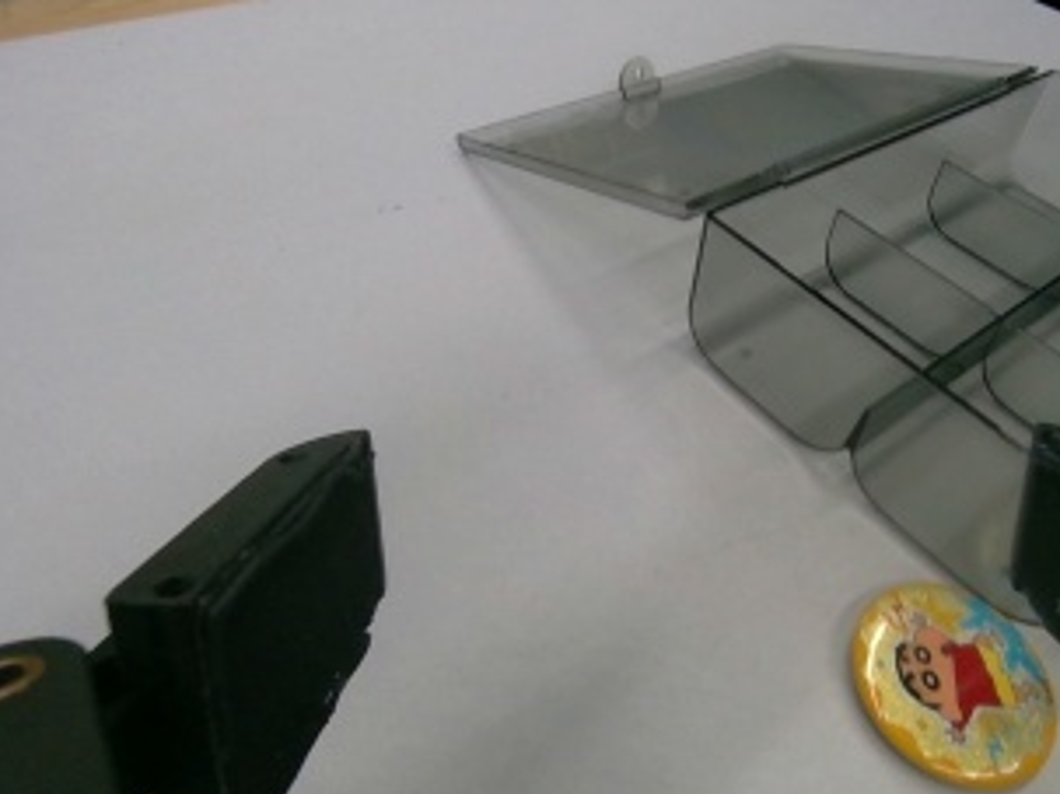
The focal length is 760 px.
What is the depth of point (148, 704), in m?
0.06
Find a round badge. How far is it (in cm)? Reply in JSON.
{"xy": [946, 669], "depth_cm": 15.8}
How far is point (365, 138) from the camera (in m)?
0.28
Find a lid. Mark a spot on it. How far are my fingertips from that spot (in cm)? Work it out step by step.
Where the fingertips would meet: at (681, 470), depth ~ 11.4 cm
Lid: at (704, 134), depth ~ 30.6 cm
Forward = object depth - fingertip depth = 30.6 - 11.4 = 19.2 cm
Right of the fingertips ~ 2.6 cm
Down from the fingertips ~ -12.3 cm
Total distance = sqrt(forward**2 + right**2 + down**2) = sqrt(19.2**2 + 2.6**2 + (-12.3)**2) = 22.9 cm
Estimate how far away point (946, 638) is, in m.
0.16
